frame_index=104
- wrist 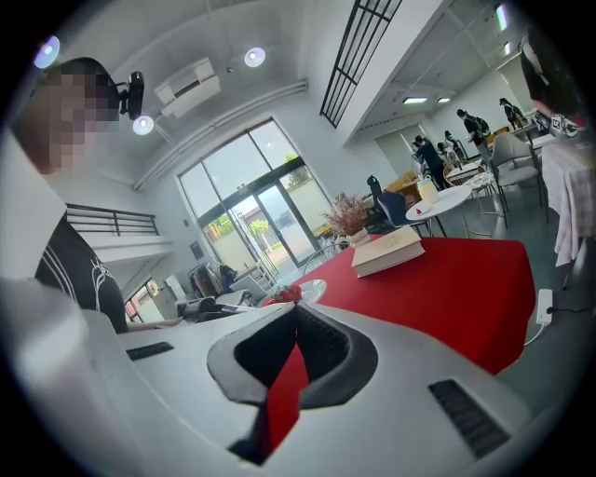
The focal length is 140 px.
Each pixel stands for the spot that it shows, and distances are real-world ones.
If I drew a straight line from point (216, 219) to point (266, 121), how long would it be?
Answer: About 3.38 metres.
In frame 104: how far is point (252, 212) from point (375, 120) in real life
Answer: About 4.63 metres.
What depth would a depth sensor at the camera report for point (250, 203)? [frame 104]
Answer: About 3.67 metres.
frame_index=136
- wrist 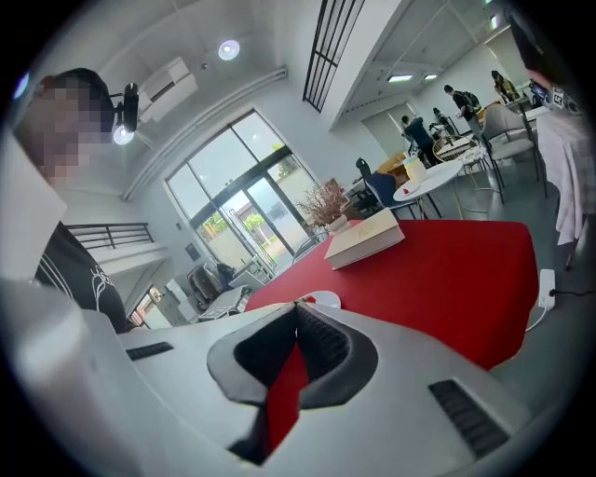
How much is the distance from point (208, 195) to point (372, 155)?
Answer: About 4.73 metres.
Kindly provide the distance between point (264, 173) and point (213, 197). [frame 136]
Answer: About 1.51 metres.
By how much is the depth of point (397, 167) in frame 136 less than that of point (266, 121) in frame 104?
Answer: 0.63 metres.
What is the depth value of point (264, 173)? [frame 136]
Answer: About 3.53 metres.
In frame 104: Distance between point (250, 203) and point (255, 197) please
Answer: About 0.22 metres.
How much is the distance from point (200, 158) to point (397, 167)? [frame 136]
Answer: About 5.44 metres.
